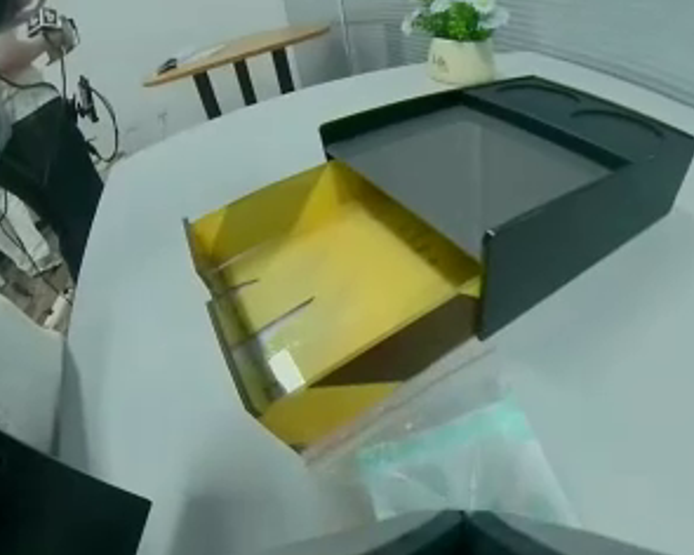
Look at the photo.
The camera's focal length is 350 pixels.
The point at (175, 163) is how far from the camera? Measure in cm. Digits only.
56.8
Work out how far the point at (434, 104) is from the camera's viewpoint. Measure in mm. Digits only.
320
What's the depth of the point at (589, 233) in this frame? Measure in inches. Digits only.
7.6
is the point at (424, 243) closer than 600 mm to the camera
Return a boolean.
true
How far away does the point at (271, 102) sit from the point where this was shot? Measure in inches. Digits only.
27.8
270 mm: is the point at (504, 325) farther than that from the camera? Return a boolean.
false
